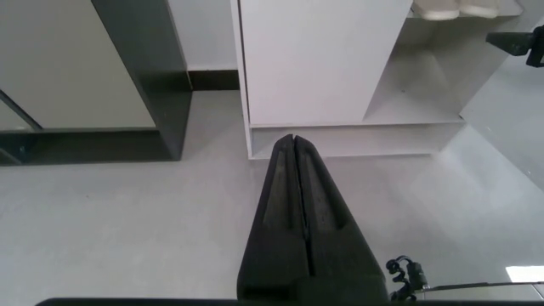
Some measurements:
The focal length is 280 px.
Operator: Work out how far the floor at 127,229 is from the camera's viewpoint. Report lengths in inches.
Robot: 24.6
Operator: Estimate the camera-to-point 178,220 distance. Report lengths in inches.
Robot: 25.1
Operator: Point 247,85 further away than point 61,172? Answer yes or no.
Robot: No
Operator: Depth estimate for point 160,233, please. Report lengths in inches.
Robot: 24.5
